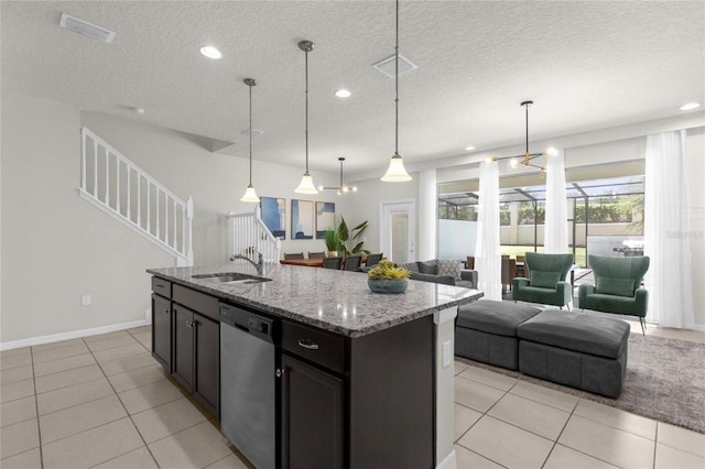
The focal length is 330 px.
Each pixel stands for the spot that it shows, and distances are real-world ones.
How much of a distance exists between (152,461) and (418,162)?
21.8 feet

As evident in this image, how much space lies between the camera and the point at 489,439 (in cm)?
209

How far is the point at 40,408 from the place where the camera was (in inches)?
95.8

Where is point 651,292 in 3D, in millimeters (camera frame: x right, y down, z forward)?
(4217, 815, 4695)

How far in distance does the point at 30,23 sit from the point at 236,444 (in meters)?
3.33

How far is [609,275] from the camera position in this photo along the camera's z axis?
14.9 ft

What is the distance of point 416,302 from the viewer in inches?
67.0

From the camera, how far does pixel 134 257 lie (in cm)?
452

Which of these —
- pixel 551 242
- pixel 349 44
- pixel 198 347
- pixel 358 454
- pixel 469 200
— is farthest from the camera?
pixel 469 200

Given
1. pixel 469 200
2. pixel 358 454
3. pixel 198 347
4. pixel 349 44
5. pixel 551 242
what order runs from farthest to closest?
pixel 469 200 → pixel 551 242 → pixel 349 44 → pixel 198 347 → pixel 358 454

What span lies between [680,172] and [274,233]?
22.1 feet

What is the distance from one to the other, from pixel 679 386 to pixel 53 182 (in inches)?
259

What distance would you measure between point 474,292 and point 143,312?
14.8 feet

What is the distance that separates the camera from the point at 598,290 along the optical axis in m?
4.55

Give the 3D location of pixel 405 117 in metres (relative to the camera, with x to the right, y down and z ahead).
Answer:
(0.72, -1.57, 4.47)

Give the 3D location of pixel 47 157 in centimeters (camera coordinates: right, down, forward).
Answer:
(-356, -89, 389)

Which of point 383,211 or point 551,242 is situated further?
point 383,211

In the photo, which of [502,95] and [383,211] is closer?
[502,95]

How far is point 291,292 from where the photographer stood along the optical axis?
6.64 ft

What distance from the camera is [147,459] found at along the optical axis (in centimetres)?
190

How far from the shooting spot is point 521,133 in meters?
5.25

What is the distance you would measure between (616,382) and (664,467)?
30.4 inches

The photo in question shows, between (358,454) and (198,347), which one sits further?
(198,347)
